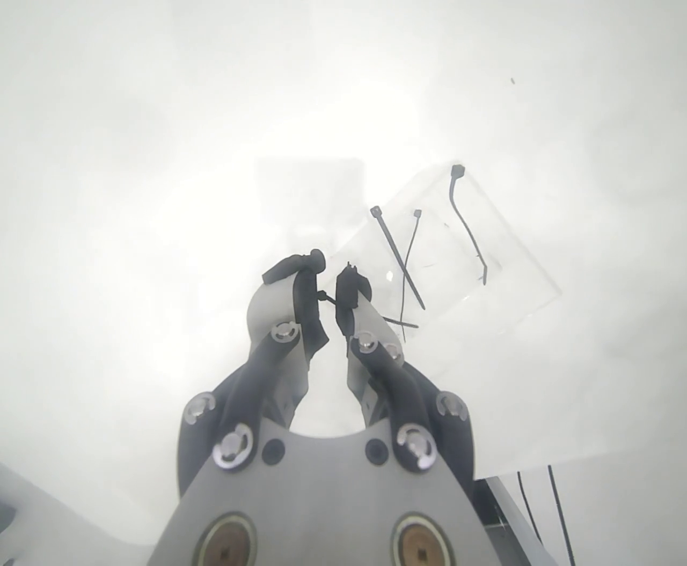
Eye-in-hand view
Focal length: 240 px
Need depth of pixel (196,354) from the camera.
21.3 cm
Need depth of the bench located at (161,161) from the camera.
15.5 cm
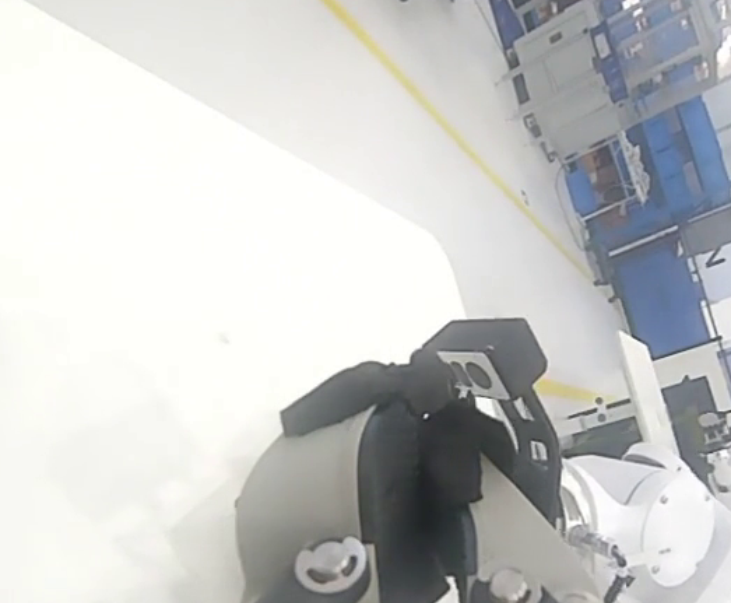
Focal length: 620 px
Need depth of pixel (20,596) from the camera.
25.1 cm
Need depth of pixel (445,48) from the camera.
420.8 cm
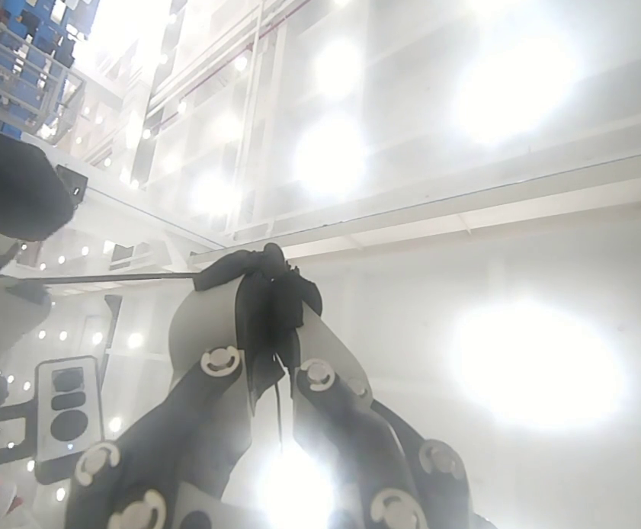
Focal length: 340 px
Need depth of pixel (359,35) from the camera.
778.6 cm
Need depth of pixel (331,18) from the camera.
845.9 cm
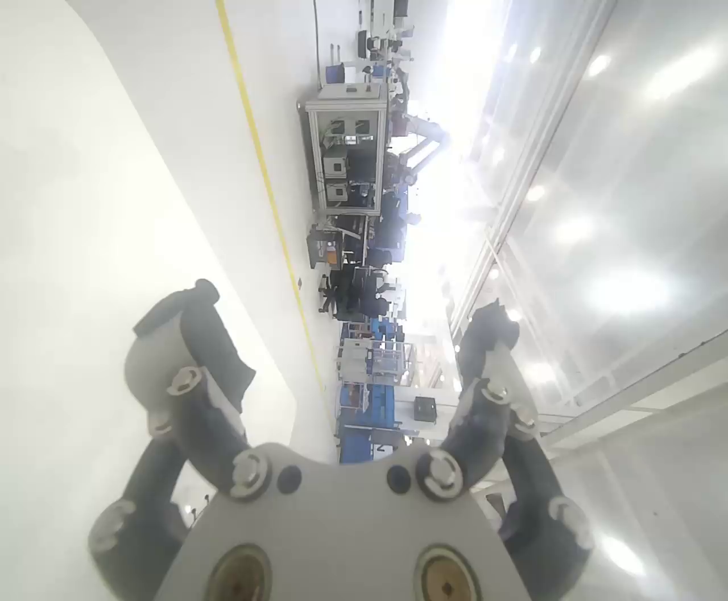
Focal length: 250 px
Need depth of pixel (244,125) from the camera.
169.7 cm
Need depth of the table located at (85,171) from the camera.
22.7 cm
